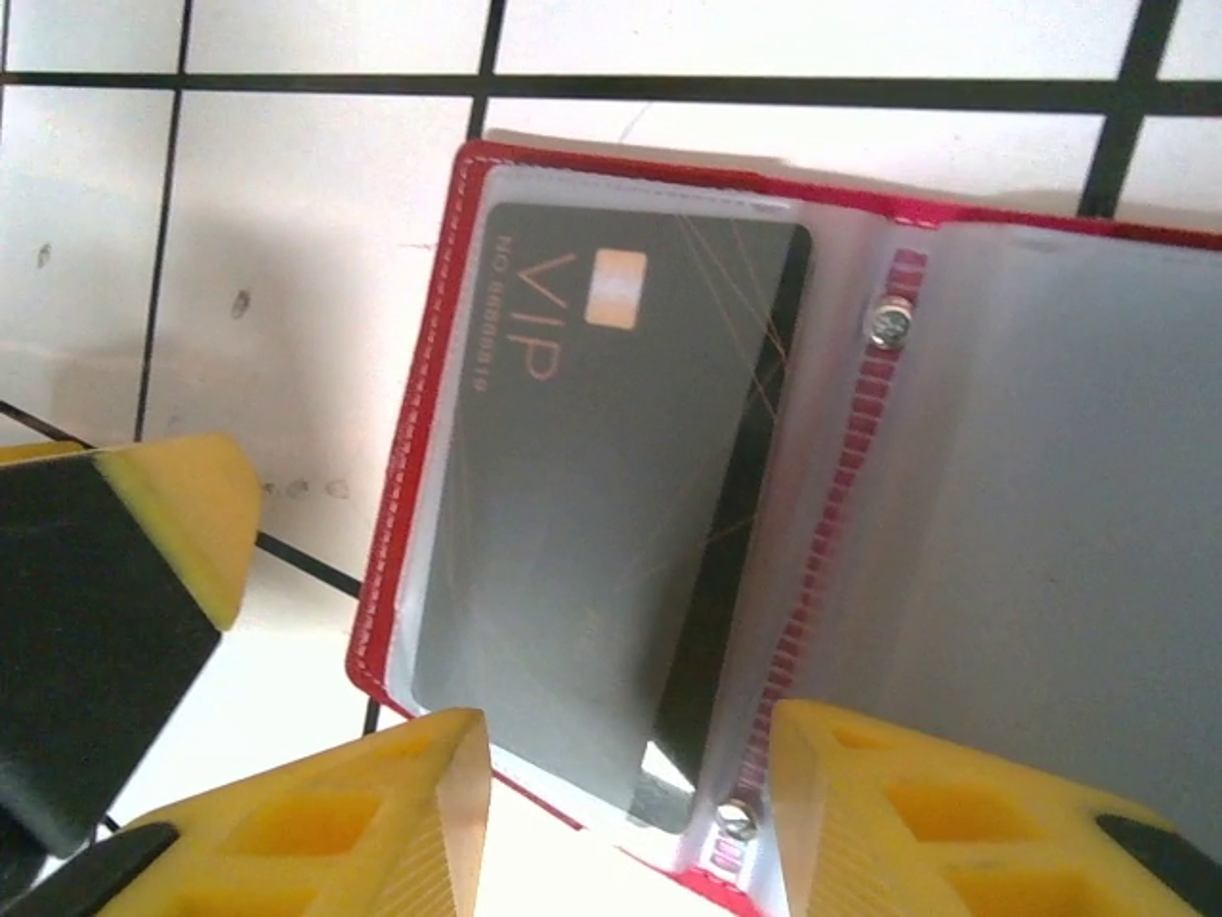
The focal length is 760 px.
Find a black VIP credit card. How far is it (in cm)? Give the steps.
Location: (631, 335)
Edges: (537, 764), (653, 213)
Apparent size = sqrt((653 - 537)**2 + (764 - 213)**2) = 563 px
True size ~ 8.0 cm
Depth = focal length * true size / apparent size = 760 * 8.0 / 563 = 10.8 cm
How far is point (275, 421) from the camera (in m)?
0.168
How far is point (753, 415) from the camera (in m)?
0.094
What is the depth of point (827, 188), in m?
0.102
